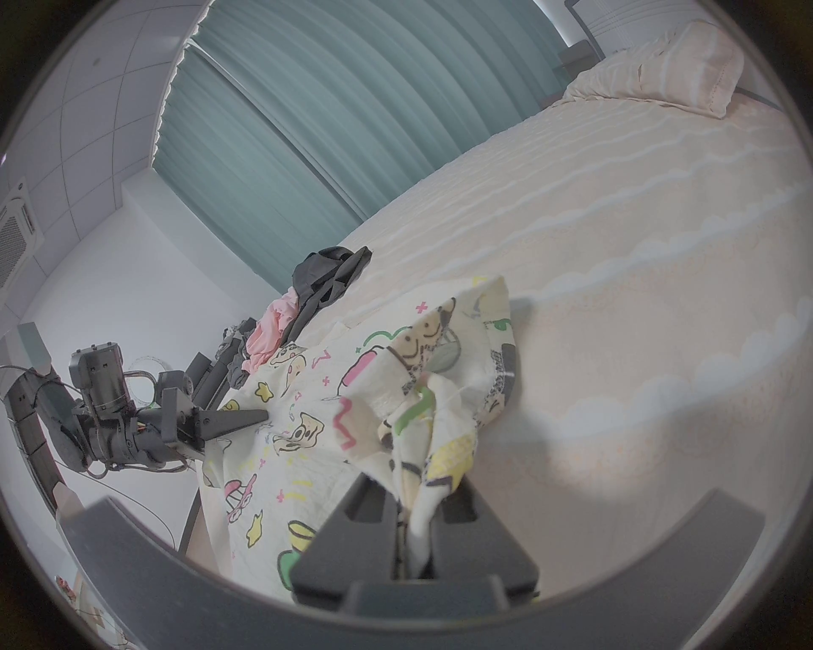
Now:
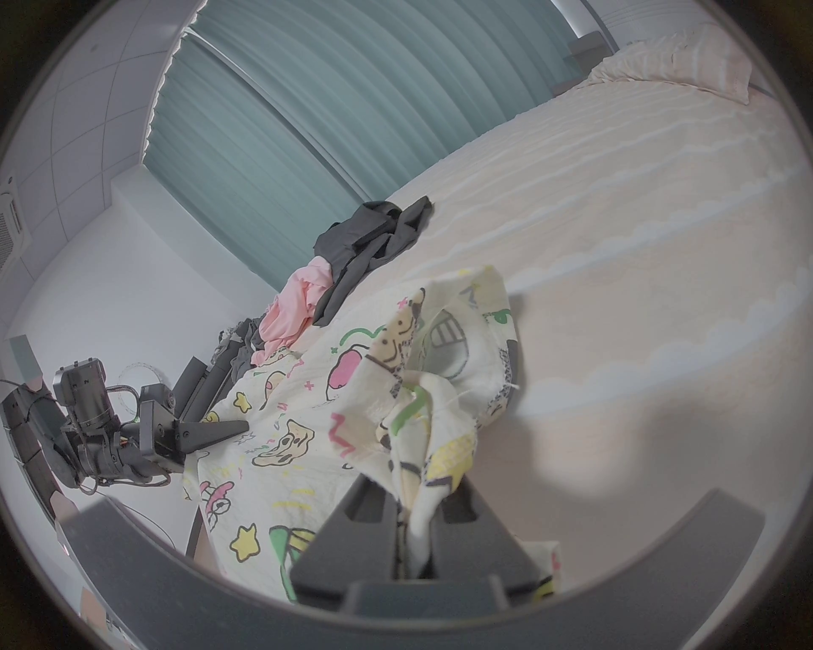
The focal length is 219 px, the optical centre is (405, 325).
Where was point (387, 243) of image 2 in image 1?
[331, 289]
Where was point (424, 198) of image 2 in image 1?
[363, 248]
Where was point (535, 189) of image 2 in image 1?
[406, 267]
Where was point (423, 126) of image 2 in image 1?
[410, 143]
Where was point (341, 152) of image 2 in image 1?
[335, 168]
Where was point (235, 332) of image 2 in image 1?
[238, 330]
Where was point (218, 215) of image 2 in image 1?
[223, 220]
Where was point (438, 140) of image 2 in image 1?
[424, 157]
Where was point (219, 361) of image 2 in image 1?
[223, 357]
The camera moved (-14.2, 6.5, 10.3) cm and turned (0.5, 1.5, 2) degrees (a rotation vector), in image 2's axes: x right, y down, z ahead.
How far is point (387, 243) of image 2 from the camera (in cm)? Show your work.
In image 1: (331, 289)
Lens distortion: small
With the camera's turn undone = (331, 289) rotated by (-0.5, -1.5, -2) degrees = (323, 293)
Parallax in x = 323 - 387 = -64 px
Pixels from centre = 323 - 405 = -82 px
Depth = (focal length * move right - pixels from centre * move ahead) / parallax = (219 * (-14.2) - (-82) * 10.3) / (-64) = (-3109.8 - (-844.6)) / (-64) = -2265.2 / (-64) = 35.4 cm
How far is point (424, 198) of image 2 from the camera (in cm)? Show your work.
In image 1: (363, 248)
Lens distortion: too large to triangulate
Depth by eye ≈ 35.2 cm
